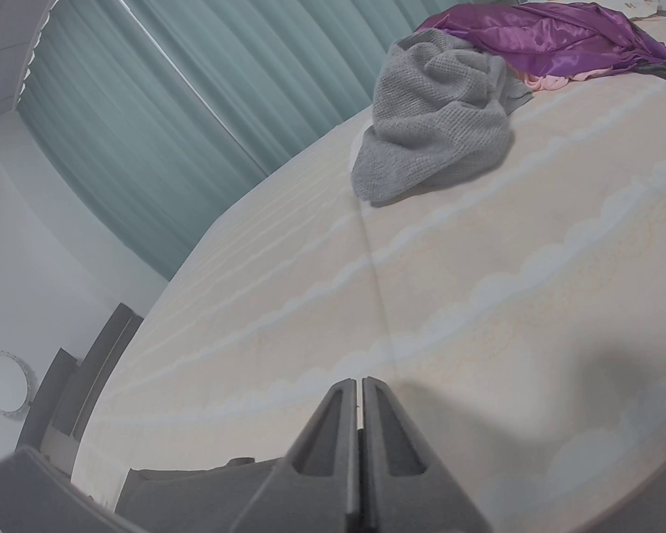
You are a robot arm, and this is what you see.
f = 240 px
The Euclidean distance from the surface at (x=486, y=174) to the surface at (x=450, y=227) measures 0.062 m.
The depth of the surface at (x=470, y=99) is 0.153 m.
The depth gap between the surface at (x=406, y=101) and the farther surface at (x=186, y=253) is 1.759 m.
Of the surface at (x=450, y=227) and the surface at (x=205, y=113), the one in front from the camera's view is the surface at (x=450, y=227).
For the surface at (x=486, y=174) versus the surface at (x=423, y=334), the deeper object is the surface at (x=486, y=174).
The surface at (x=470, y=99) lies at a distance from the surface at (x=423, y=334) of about 0.189 m.
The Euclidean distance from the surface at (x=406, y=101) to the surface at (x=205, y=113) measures 1.559 m.
